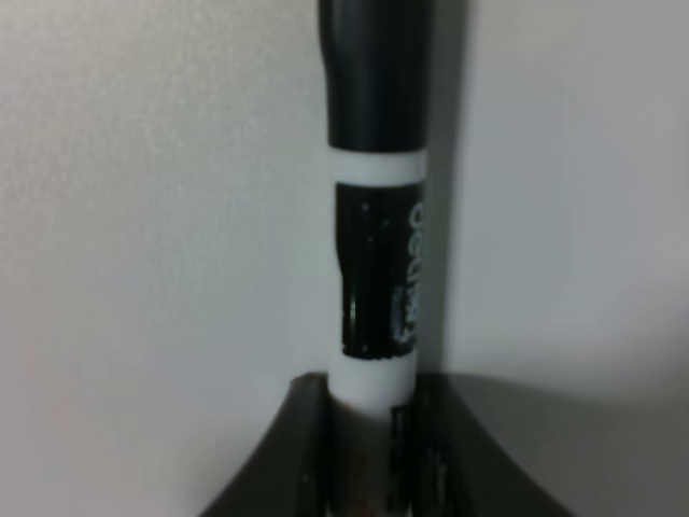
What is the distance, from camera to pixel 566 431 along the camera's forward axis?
0.107 meters

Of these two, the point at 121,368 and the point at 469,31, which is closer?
the point at 469,31

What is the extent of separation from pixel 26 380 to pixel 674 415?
0.394 feet

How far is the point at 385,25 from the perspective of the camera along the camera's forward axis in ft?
0.278

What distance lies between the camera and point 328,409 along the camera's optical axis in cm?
10.7

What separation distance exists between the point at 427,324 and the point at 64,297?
6.5cm

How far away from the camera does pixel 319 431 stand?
98mm

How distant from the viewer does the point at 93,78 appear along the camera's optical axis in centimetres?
10.4

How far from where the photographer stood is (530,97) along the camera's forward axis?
0.102m

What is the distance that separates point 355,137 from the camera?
9.0cm

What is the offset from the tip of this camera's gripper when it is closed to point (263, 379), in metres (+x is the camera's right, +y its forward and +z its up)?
(-0.019, 0.001, 0.009)

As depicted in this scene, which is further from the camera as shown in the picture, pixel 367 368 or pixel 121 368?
pixel 121 368

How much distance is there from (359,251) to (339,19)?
0.032 m

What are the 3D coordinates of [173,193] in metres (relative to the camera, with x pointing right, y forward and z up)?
(-0.028, 0.110, 0.012)

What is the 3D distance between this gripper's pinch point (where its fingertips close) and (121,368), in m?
0.047

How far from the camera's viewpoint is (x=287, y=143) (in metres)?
0.106

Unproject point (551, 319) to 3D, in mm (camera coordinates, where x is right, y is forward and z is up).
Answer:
(37, 114, -10)

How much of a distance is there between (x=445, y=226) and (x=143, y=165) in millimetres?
51

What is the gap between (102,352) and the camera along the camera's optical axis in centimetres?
12.1

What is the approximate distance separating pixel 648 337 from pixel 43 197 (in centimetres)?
10.7

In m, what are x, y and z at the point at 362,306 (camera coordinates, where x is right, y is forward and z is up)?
(0.003, 0.097, -0.007)

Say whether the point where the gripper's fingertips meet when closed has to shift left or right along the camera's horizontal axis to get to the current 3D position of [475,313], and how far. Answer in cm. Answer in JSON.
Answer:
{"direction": "right", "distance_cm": 1.9}

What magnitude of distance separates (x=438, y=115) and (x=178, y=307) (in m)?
0.056
